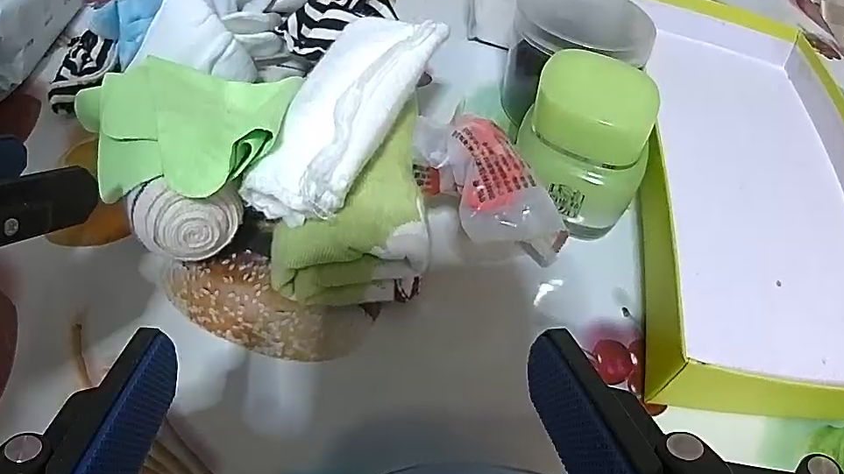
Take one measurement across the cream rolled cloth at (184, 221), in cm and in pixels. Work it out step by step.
Physical span ≈ 4.1 cm
Edges: (127, 213), (239, 229)
Span in pixels = √((239 - 127)² + (229 - 213)²) = 113 px
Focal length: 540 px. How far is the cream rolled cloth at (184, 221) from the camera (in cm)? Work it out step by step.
Distance = focal length × physical span / span in pixels = 540 × 4.1 / 113 = 19.6 cm
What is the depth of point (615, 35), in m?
0.212
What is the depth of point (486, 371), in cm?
17.6
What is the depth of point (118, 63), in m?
0.283
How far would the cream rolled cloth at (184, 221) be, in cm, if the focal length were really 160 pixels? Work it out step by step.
Distance = focal length × physical span / span in pixels = 160 × 4.1 / 113 = 5.8 cm
